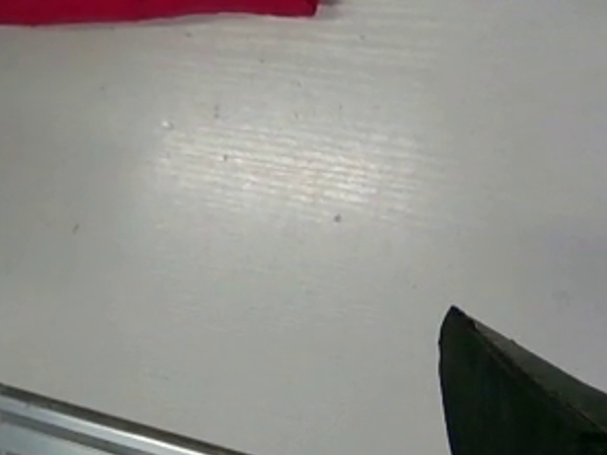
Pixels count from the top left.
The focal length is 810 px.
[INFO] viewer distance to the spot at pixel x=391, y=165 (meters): 0.351
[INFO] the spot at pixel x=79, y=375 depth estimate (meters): 0.451
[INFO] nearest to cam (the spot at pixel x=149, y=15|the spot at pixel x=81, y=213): spot at pixel x=149, y=15
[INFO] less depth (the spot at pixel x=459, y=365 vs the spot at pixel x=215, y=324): spot at pixel x=459, y=365
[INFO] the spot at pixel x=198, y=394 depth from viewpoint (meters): 0.424
